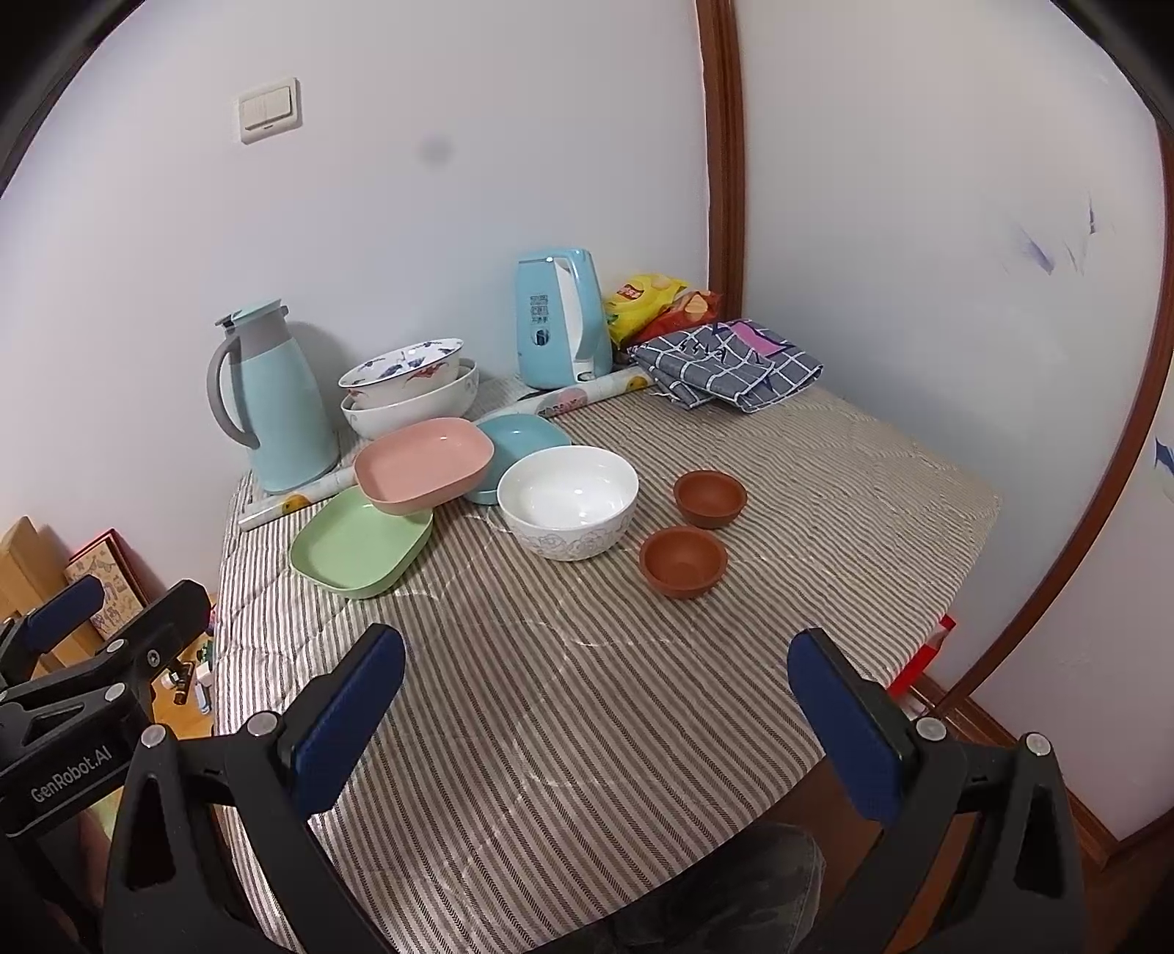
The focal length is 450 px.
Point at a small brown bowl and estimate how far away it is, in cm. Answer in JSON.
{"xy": [682, 561], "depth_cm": 38.5}
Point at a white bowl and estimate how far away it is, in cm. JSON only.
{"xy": [569, 501], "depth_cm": 43.0}
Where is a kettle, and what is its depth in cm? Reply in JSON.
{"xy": [279, 419], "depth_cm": 45.0}
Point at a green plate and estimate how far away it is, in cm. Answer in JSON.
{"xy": [352, 548], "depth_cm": 41.4}
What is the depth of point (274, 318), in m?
0.416
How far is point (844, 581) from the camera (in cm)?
36.7
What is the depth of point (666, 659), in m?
0.321
